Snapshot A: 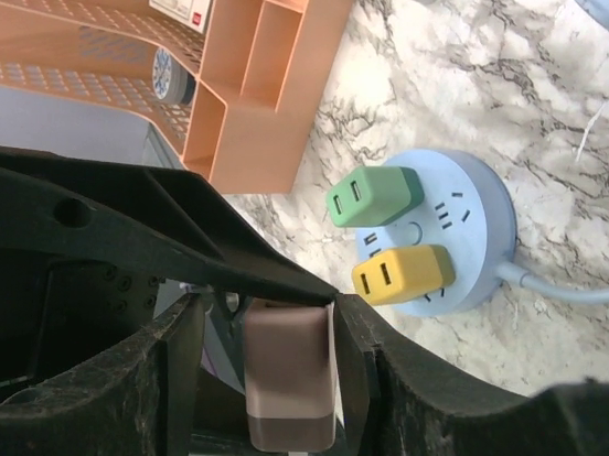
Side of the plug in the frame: right.
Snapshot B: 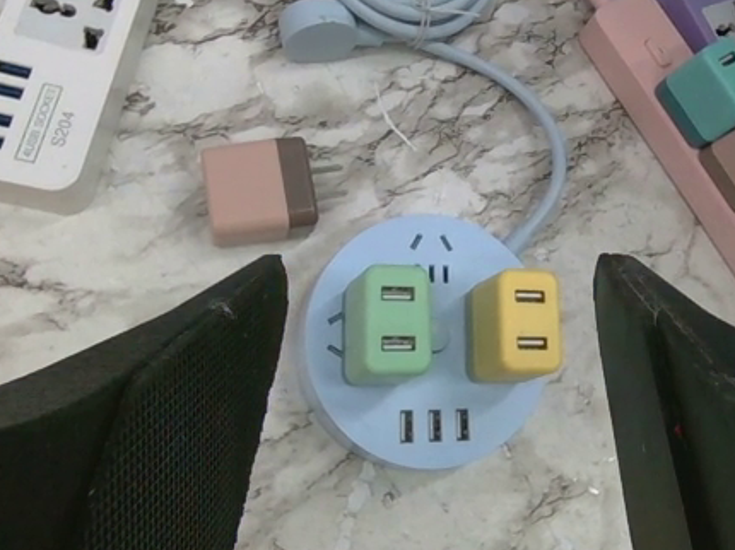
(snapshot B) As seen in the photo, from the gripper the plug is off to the right.
